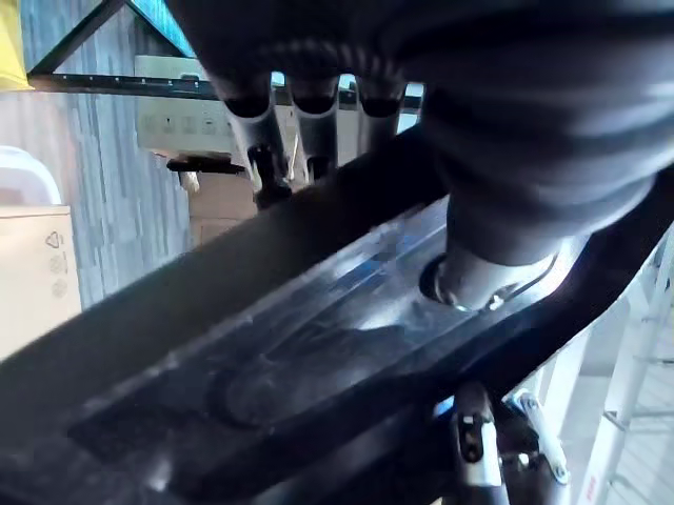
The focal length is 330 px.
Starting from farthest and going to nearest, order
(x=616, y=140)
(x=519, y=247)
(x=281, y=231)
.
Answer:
1. (x=281, y=231)
2. (x=519, y=247)
3. (x=616, y=140)

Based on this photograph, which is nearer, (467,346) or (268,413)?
(268,413)

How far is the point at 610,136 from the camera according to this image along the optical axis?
1.78 inches

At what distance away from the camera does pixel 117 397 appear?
8.4 cm

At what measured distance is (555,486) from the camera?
157mm

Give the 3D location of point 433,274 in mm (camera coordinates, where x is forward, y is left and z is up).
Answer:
(135, -37, -1)

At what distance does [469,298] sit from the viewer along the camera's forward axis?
103 millimetres

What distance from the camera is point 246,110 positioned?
4.14 inches

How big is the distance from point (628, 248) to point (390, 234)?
17.6 cm

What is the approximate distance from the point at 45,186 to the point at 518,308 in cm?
52.1

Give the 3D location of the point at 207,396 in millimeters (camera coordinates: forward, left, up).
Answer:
(116, 48, -44)

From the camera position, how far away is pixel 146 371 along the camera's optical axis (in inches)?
3.30

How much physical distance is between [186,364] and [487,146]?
0.325 feet

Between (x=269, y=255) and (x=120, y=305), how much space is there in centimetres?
4.2

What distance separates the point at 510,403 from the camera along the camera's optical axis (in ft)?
0.584

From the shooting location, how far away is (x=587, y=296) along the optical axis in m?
0.202

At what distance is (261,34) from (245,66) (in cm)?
1.7

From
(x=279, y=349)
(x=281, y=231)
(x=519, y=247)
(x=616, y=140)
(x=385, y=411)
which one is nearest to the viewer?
(x=616, y=140)

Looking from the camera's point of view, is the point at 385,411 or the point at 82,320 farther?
the point at 385,411

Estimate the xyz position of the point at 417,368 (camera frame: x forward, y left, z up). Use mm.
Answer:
(172, -38, -51)

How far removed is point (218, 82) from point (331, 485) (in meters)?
0.190

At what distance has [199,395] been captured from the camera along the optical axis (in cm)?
11.4

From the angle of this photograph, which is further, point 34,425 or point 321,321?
point 321,321
